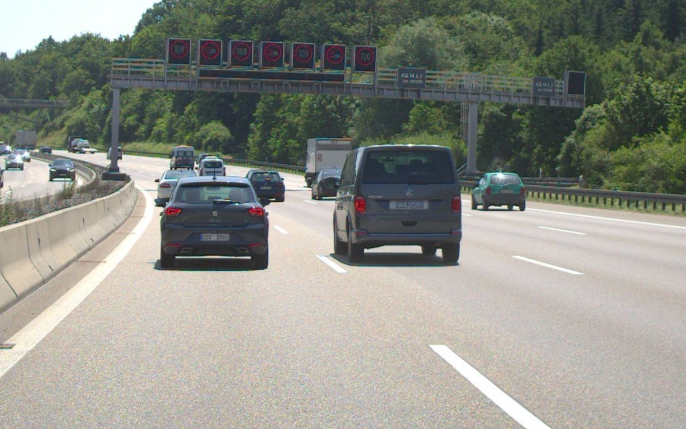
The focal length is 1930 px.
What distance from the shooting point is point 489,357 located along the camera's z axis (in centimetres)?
1580

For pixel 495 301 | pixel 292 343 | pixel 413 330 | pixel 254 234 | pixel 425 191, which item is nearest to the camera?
pixel 292 343

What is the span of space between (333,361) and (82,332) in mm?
3351

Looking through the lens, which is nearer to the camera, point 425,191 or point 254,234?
point 254,234

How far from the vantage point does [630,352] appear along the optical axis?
1641cm

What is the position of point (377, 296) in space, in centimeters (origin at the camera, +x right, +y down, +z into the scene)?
(42, 97, 2320)

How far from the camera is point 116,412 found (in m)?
12.0

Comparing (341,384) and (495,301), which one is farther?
(495,301)

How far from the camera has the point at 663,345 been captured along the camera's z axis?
17.1m

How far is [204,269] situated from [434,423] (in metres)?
16.9

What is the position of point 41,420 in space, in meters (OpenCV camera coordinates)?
(-1.82, 1.24, 11.62)

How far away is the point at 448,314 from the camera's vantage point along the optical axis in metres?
20.2

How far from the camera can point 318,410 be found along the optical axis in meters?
12.3

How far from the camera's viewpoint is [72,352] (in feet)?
52.2

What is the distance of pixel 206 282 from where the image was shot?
25.3 m

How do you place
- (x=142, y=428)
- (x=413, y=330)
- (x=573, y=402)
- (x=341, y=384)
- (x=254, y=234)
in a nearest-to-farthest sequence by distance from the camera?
(x=142, y=428)
(x=573, y=402)
(x=341, y=384)
(x=413, y=330)
(x=254, y=234)

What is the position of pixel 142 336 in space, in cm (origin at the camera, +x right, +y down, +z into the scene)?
(-182, 110, 1742)

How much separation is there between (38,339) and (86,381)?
3.39 meters

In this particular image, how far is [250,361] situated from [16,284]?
21.8 ft

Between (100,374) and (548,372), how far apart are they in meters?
3.39

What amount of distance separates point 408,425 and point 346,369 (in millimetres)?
3195

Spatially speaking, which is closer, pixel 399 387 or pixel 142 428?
pixel 142 428

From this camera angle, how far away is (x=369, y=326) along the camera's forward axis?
18.8 metres
